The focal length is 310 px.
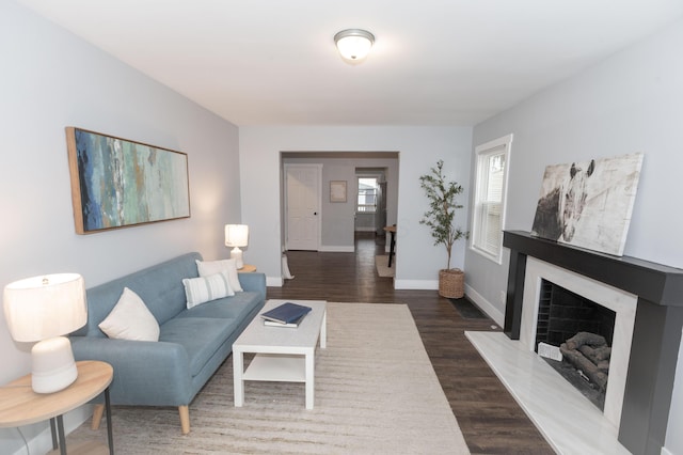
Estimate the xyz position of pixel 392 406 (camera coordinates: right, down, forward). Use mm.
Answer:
(355, 1252, 2191)

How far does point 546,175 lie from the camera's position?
273cm

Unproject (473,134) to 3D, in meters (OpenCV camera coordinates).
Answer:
(1.92, -1.36, 4.55)

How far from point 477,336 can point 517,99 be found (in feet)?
8.07

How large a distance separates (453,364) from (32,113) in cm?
340

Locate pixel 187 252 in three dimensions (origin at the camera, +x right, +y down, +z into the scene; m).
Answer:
(-1.65, 0.27, 3.35)

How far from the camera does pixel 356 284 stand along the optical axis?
514cm

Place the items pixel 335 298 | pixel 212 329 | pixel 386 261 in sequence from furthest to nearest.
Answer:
1. pixel 386 261
2. pixel 335 298
3. pixel 212 329

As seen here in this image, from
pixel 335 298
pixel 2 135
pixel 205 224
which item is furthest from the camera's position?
pixel 335 298

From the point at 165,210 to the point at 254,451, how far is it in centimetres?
214

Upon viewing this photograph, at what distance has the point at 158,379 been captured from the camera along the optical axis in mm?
1780

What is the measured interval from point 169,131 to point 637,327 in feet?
12.6

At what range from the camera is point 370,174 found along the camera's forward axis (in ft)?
38.2

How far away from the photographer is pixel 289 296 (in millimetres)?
4523

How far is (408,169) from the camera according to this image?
4.71 metres

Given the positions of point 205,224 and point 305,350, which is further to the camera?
point 205,224

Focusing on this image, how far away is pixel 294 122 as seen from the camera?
4.39m

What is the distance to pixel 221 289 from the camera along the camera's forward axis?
9.75ft

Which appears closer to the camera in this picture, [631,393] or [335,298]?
[631,393]

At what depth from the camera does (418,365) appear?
8.89 feet

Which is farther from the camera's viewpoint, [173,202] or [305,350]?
[173,202]

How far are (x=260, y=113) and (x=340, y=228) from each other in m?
4.41

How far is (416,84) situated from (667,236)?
6.71ft
